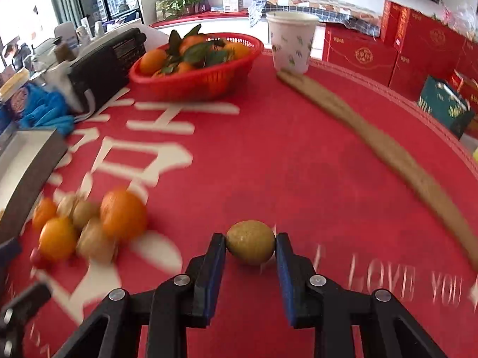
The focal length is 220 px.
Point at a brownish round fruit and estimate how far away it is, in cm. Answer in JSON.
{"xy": [251, 240], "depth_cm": 11.1}
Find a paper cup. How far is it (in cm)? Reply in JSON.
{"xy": [292, 30], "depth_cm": 21.7}
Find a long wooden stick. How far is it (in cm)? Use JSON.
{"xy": [384, 145], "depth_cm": 17.4}
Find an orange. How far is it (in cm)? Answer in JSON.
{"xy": [122, 210], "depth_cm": 12.0}
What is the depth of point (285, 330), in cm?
10.3
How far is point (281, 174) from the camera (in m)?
0.17
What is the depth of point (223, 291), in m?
0.12
